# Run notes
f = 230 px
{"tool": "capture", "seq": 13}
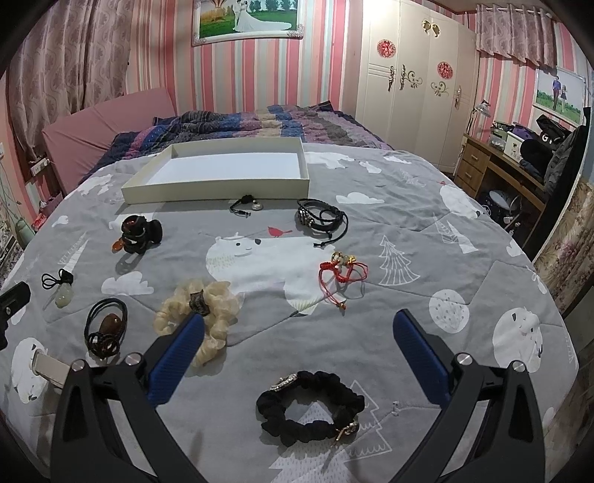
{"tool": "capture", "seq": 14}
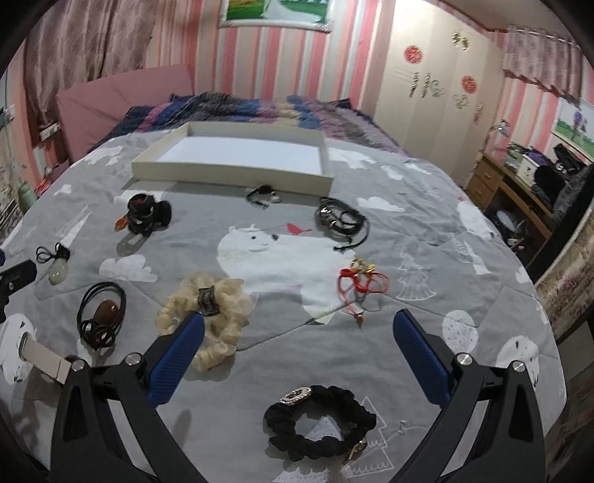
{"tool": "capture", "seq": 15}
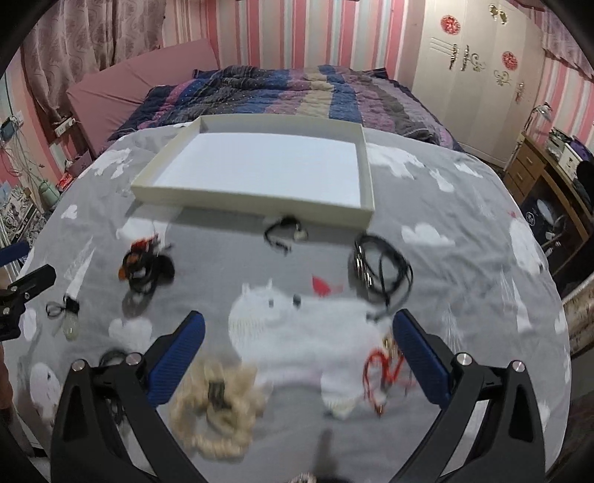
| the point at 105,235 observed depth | 0.246 metres |
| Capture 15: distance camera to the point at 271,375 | 0.165 metres |
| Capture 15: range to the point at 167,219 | 0.265 metres |
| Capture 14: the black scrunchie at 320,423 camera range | 0.123 metres |
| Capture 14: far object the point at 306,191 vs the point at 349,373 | The point at 306,191 |
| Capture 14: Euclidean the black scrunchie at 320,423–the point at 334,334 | 0.077 metres |
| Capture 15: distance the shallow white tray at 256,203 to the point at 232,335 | 0.147 metres |
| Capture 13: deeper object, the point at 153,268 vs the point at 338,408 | The point at 153,268 |
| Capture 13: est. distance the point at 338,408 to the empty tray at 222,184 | 0.317 metres |
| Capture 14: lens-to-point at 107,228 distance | 0.225 metres |
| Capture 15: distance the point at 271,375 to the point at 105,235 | 0.296 metres |
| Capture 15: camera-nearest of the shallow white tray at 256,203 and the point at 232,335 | The point at 232,335 |
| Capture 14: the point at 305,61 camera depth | 2.087 metres |
